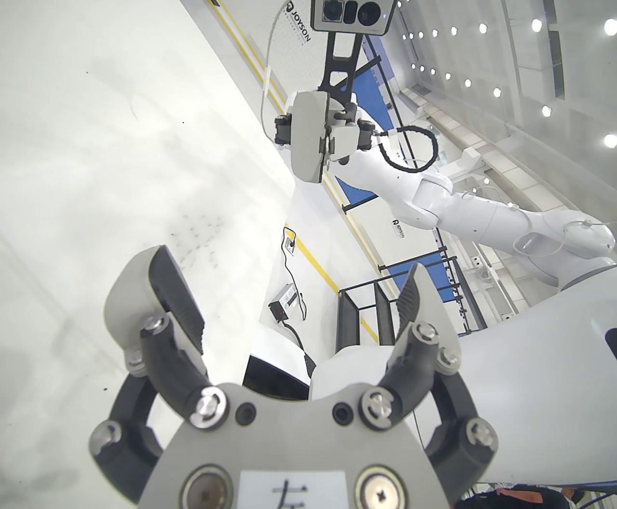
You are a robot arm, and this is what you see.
Prompt: What's the depth of pixel column 315, row 7 in this frame?
Response: Approximately 17.3 centimeters.

Prompt: dist pixel column 103, row 124 to pixel column 309, row 56?
Response: Estimated: 290.6 centimeters.

Prompt: Tell me the distance between the camera and pixel column 397, row 368.
Response: It's roughly 7.2 centimeters from the lens.

Prompt: Find the distance between pixel column 103, row 124 and the camera.
Response: 23.3 centimeters, roughly.

